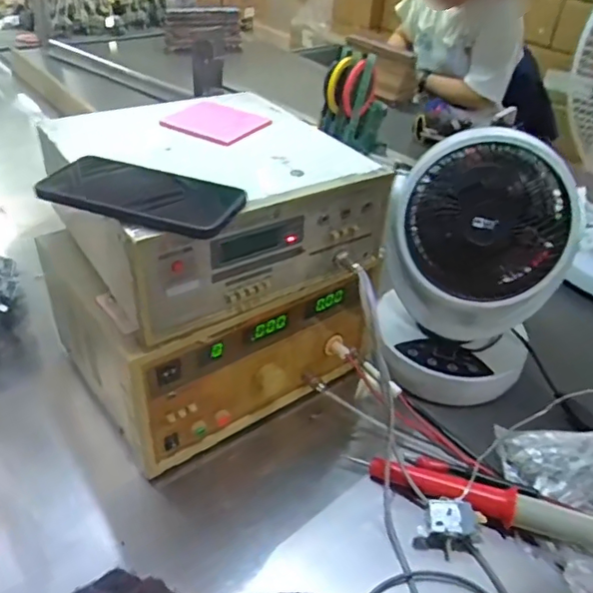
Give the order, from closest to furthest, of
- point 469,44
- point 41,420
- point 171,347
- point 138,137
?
point 171,347, point 138,137, point 41,420, point 469,44

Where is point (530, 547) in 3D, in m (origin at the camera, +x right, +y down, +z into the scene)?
(0.235, 0.252, 0.569)

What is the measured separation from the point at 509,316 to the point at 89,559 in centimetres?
56.1

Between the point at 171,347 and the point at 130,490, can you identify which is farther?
the point at 130,490

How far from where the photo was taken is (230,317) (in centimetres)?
54.6

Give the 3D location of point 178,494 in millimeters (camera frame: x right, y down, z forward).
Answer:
(-125, 209, 598)

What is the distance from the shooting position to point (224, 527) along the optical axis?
58.8 cm

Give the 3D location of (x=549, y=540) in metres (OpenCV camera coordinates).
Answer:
(0.252, 0.243, 0.563)

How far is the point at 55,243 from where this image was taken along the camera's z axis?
64.1 cm

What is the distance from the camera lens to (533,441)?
635 mm

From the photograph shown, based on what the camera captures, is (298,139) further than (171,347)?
Yes

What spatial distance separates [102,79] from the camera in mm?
1768

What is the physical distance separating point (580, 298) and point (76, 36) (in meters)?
1.80

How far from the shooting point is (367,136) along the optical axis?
111.6 cm

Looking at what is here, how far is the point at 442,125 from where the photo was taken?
1.42 metres

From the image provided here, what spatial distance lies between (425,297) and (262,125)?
0.991ft

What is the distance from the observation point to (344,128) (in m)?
1.06

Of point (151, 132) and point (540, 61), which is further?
point (540, 61)

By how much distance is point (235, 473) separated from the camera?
0.61 metres

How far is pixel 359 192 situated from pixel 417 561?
1.184 feet

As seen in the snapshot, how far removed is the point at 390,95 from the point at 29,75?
3.143ft

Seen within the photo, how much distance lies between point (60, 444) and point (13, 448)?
51 millimetres

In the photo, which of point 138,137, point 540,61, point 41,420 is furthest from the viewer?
point 540,61
